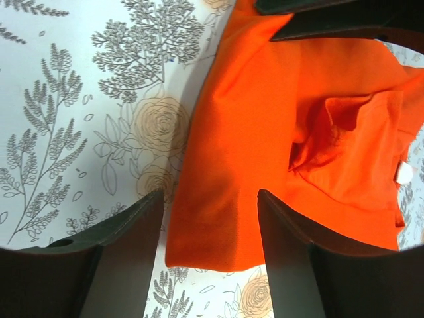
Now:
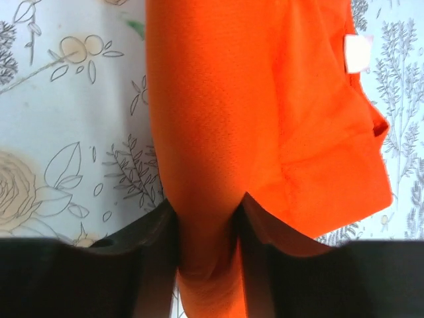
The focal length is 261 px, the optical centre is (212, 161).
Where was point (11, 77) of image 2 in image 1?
[195, 56]
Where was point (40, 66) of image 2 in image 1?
[211, 54]
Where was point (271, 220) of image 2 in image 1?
on the gripper
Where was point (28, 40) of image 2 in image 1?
[209, 37]
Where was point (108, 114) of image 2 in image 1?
hidden
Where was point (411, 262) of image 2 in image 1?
on the gripper
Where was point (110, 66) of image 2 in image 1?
hidden
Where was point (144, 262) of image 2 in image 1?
on the gripper
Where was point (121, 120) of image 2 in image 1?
hidden
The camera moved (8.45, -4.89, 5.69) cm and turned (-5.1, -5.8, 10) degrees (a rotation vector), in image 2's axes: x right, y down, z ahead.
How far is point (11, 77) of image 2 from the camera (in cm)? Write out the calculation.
In image 1: (195, 56)
Lens distortion: small
Without the rotation = (195, 56) rotated by (5.1, 5.8, -10) degrees = (200, 31)
Parallax in x = 200 − 11 = 189 px
Pixels from centre = 200 − 212 = -12 px
Depth = (focal length × move right − pixels from centre × move ahead) ÷ parallax = (261 × 8.45 − (-12) × 5.69) ÷ 189 = (2205.45 − (-68.28)) ÷ 189 = 2273.73 ÷ 189 = 12.0 cm
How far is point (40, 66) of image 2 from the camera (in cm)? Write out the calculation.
In image 1: (211, 54)
Lens distortion: small
Without the rotation = (211, 54) rotated by (5.1, 5.8, -10) degrees = (216, 25)
Parallax in x = 216 − 40 = 176 px
Pixels from centre = 216 − 212 = 4 px
Depth = (focal length × move right − pixels from centre × move ahead) ÷ parallax = (261 × 8.45 − 4 × 5.69) ÷ 176 = (2205.45 − 22.76) ÷ 176 = 2182.69 ÷ 176 = 12.4 cm
